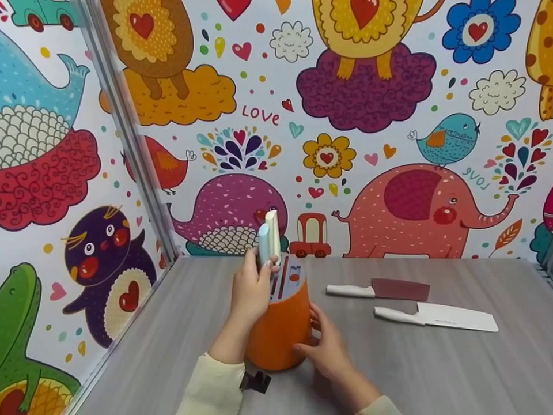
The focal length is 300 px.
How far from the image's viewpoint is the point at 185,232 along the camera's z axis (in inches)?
40.56

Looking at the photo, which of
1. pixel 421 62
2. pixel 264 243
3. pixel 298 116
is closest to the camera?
pixel 264 243

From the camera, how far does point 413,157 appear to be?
0.756m

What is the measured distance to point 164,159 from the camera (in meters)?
0.898

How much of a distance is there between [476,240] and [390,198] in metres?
0.309

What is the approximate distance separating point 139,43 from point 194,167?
1.061 feet

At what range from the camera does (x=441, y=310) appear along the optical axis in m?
0.722

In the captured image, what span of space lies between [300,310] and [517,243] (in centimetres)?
72.0

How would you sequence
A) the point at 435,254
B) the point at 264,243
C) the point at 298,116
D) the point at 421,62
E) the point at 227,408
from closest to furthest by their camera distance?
the point at 227,408 → the point at 264,243 → the point at 421,62 → the point at 298,116 → the point at 435,254

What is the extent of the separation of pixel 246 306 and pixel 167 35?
0.634 meters

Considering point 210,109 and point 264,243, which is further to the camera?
point 210,109

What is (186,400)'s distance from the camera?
0.460 metres

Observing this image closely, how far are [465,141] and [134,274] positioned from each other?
97.0 centimetres

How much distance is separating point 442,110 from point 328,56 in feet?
1.004

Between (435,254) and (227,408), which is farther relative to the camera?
(435,254)

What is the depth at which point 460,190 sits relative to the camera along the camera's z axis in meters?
0.779

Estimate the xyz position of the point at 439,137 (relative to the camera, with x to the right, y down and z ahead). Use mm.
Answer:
(413, -178, 717)

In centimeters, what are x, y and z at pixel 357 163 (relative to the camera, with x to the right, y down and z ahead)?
(22.2, -11.8, 79.6)

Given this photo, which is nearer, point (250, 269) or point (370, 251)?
point (250, 269)

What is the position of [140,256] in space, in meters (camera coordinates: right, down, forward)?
(-0.397, 0.142, 0.943)

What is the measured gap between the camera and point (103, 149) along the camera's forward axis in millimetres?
799

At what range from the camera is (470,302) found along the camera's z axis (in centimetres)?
73.6

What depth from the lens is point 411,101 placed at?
0.688m
